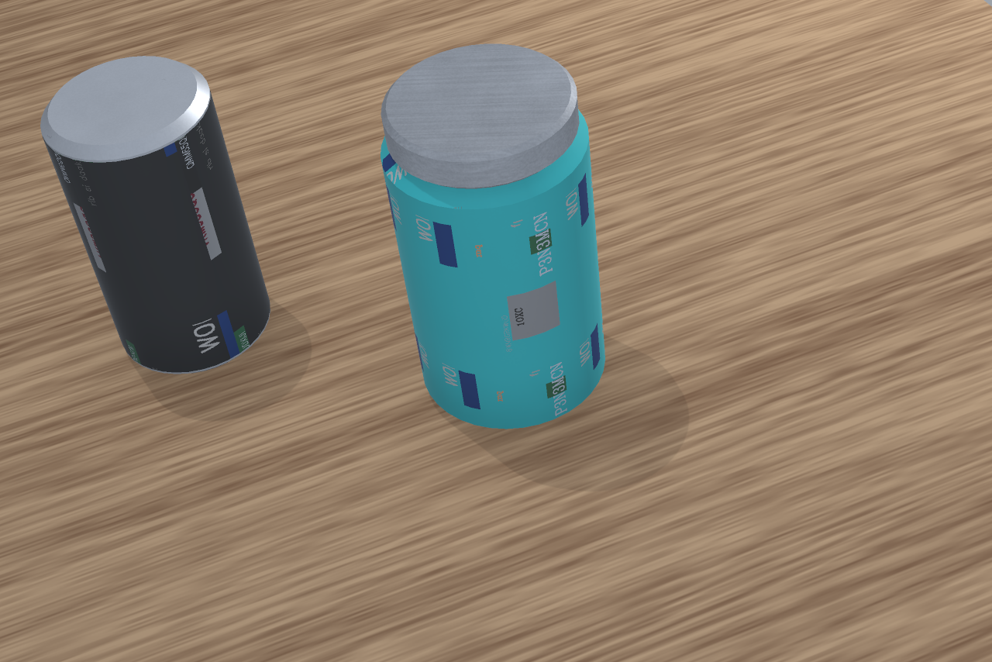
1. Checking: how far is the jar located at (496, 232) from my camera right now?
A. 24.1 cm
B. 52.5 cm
B.
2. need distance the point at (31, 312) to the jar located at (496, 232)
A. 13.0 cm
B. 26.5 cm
B.
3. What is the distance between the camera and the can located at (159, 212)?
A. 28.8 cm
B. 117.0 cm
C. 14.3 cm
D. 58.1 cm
D.
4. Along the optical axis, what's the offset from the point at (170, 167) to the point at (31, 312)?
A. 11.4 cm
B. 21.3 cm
A.
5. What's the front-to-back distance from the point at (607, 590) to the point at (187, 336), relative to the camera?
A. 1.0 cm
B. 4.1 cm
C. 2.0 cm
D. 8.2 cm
D.
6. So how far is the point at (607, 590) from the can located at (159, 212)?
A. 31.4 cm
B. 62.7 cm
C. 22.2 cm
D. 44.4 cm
C.
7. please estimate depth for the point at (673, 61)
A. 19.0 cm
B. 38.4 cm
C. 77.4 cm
C.
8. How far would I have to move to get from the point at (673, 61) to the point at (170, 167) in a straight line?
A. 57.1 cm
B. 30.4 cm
B.
